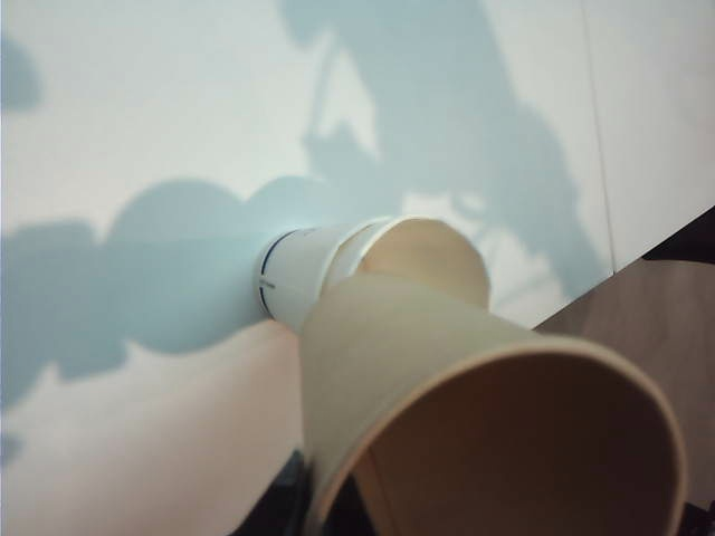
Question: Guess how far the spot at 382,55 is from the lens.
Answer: ~29.3 centimeters.

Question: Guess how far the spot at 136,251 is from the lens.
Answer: ~23.0 centimeters.

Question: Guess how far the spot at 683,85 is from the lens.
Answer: ~49.3 centimeters.

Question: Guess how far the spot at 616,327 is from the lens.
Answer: ~197.4 centimeters.

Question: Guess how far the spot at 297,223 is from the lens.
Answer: ~27.4 centimeters.

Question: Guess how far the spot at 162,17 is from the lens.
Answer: ~22.5 centimeters.

